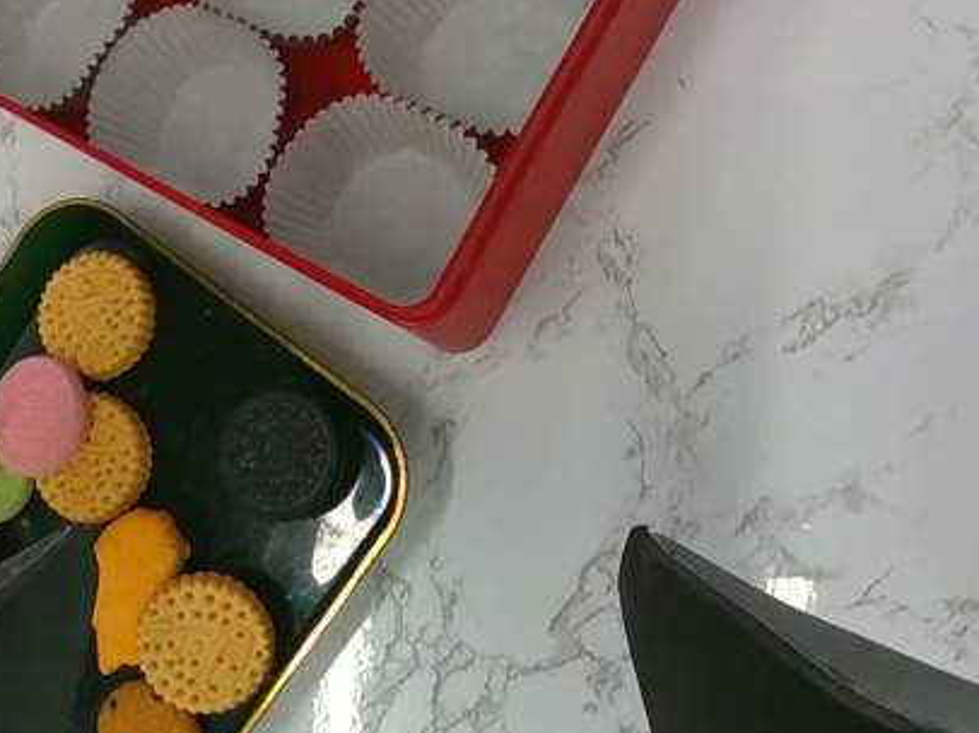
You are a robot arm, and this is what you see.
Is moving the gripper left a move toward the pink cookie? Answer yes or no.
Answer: Yes
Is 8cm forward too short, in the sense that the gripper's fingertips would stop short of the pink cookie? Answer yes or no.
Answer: Yes
